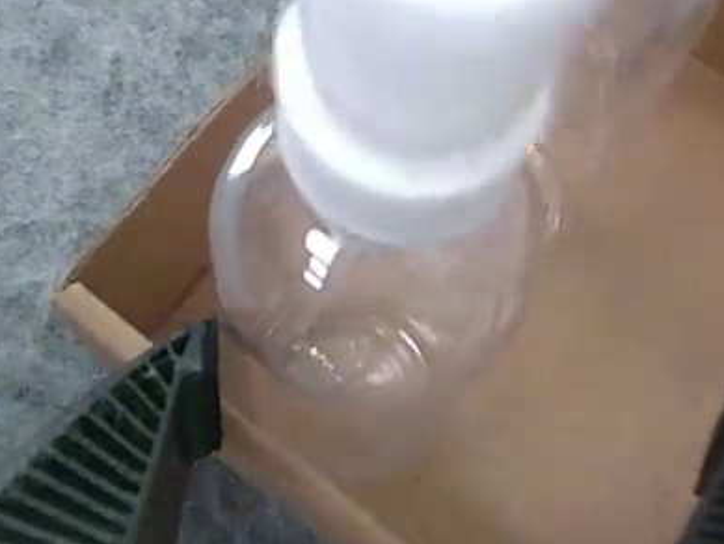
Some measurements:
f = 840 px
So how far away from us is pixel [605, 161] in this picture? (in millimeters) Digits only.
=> 207
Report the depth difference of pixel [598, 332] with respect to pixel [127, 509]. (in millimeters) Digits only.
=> 100
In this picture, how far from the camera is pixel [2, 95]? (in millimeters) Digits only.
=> 205
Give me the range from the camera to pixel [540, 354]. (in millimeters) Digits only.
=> 188
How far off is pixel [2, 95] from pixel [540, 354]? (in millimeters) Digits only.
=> 145
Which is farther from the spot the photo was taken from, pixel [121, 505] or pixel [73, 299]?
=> pixel [73, 299]
